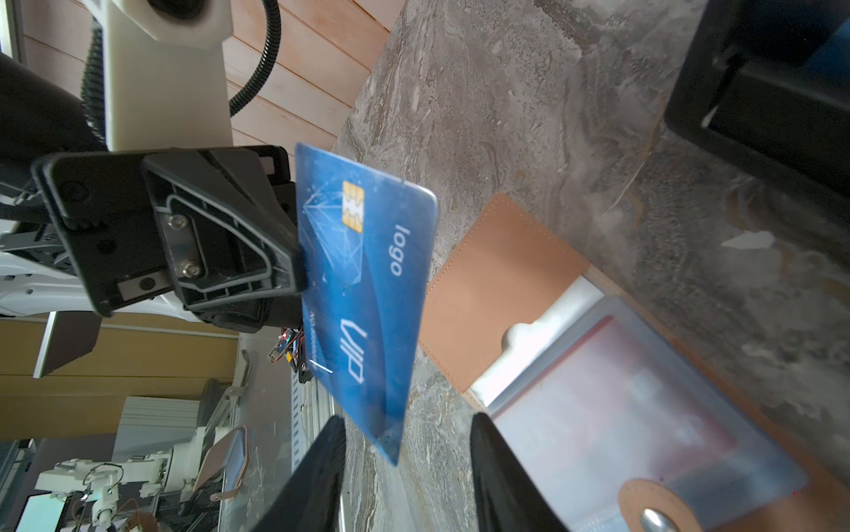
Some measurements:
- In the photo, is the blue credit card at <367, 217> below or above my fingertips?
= above
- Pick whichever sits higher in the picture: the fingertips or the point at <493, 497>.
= the fingertips
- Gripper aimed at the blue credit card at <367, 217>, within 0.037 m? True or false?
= false
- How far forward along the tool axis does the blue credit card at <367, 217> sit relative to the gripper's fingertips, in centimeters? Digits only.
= 0.9
